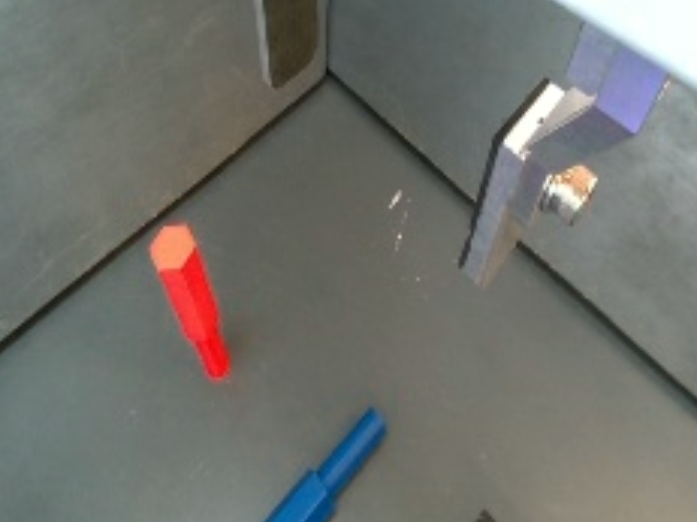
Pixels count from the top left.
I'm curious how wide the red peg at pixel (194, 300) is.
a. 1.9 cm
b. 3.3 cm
a
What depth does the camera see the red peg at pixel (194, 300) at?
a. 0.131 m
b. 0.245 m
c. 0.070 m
b
